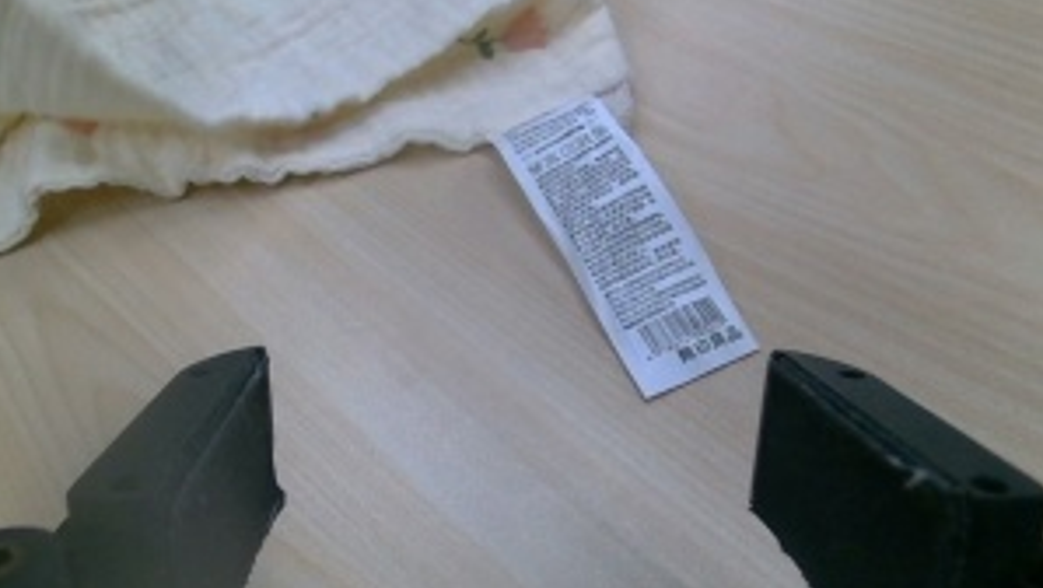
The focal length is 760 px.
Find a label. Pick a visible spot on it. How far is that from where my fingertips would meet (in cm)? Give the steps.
Where the fingertips would meet: at (506, 393), depth ≈ 11.2 cm
Label: at (624, 246), depth ≈ 18.0 cm
Ahead = object depth − fingertip depth = 18.0 − 11.2 = 6.8 cm
Right of the fingertips ≈ 3.3 cm
Down from the fingertips ≈ -3.1 cm
Total distance = √(ahead² + right² + down²) = √(6.8² + 3.3² + (-3.1)²) = 8.2 cm
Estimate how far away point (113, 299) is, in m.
0.205
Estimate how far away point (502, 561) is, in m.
0.147
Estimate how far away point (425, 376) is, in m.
0.174
